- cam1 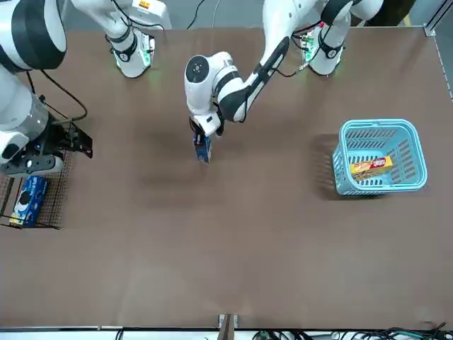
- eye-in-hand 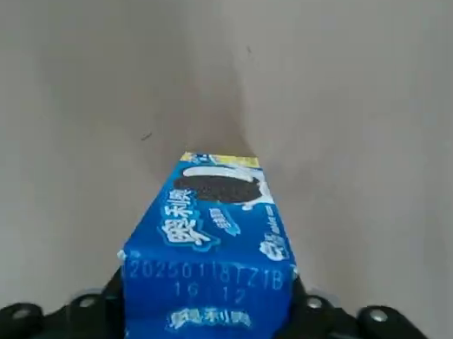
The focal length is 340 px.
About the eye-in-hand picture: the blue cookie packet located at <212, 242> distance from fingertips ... 0.041 metres
